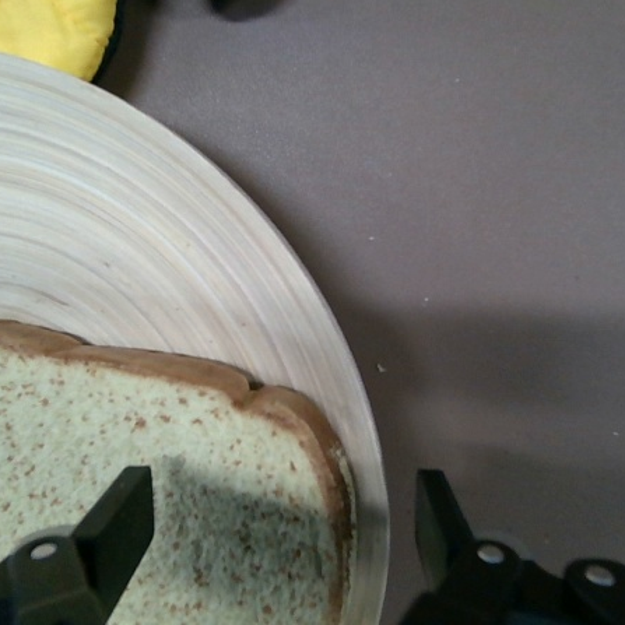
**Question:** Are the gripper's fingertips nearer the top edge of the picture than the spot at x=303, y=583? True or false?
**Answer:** True.

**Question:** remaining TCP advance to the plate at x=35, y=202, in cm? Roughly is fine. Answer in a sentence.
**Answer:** Projected onto the approach axis, the distance from the fingertips to the plate at x=35, y=202 comes to 3 centimeters.

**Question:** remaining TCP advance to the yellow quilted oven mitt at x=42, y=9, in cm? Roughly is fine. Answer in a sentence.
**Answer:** Projected onto the approach axis, the distance from the fingertips to the yellow quilted oven mitt at x=42, y=9 comes to 3 centimeters.

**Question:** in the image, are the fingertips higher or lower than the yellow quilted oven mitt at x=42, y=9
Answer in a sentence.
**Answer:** In the image, the fingertips appear lower than the yellow quilted oven mitt at x=42, y=9.

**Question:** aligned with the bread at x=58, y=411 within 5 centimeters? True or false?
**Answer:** false

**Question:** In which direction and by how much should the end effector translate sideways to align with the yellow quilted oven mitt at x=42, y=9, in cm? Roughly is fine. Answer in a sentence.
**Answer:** The lateral offset of the yellow quilted oven mitt at x=42, y=9 from the gripper fingertips is 8 centimeters left.

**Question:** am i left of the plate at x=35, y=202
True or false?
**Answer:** false

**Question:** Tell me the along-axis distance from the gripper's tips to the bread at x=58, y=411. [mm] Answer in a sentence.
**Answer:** Moving straight along its axis, the tool tip reaches the level of the bread at x=58, y=411 after 12 millimeters.

